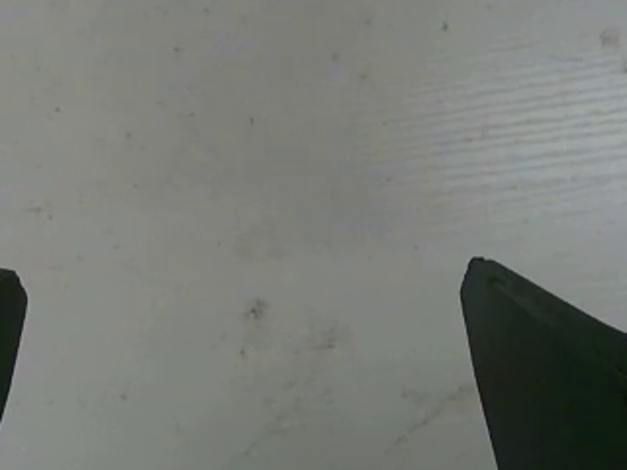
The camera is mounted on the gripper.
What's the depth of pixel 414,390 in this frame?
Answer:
Around 0.302m
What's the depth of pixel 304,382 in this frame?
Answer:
Around 0.313m
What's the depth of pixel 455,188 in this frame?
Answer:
Around 0.302m
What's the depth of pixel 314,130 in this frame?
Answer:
Around 0.317m
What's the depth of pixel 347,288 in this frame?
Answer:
Around 0.311m
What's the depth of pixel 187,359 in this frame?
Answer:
Around 0.326m
